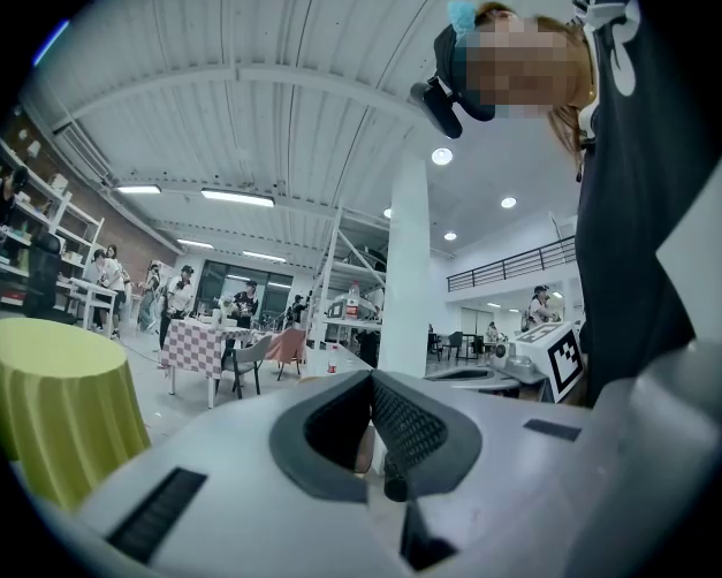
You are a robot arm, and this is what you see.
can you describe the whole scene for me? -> it's a fisheye view of a big indoor workspace with a white ceiling, strip lights, shelves, tables and chairs. several people are standing around in the background, and someone in dark clothes and a cap is close by on the right. grey gripper jaws with a textured inner surface fill the bottom of the view.
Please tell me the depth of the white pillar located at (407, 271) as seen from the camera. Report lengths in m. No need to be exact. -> 1.2 m or so.
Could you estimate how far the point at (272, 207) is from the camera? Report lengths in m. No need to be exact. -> Depth: 2.9 m.
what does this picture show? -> a wide-angle view past a gripper's jaws into a bright, open workspace with people, tables and shelving.
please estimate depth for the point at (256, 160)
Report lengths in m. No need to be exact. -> 1.8 m from the camera.
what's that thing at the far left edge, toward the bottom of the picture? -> it's a yellow-green, round object with a flat top and rippled sides.
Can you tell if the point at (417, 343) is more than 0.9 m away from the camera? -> Yes.
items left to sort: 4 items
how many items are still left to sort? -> there are 4 items left to sort.
